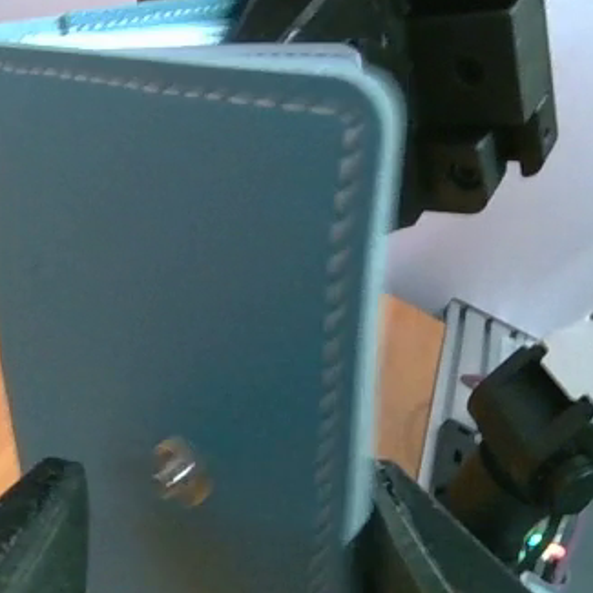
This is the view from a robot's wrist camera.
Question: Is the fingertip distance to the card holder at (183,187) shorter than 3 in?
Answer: yep

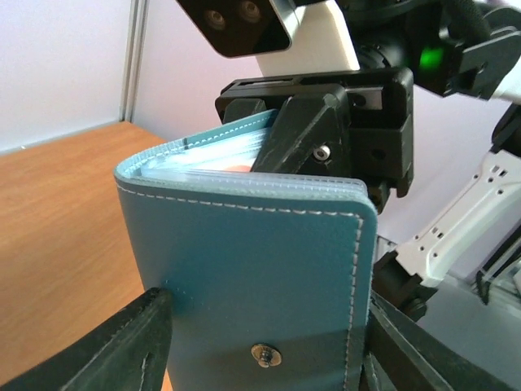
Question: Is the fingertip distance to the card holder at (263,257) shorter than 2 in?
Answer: yep

